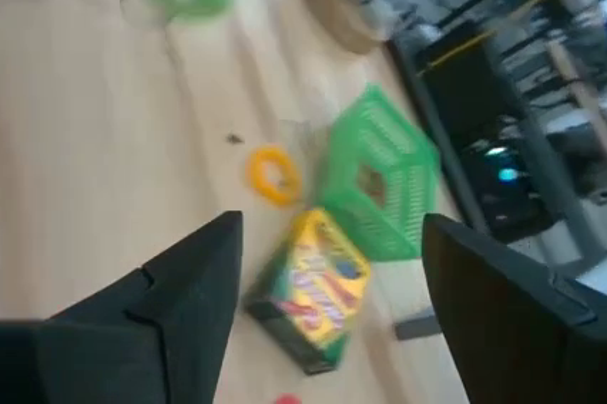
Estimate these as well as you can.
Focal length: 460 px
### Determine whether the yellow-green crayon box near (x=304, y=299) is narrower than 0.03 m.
no

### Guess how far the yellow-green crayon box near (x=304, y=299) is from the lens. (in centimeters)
30.6 cm

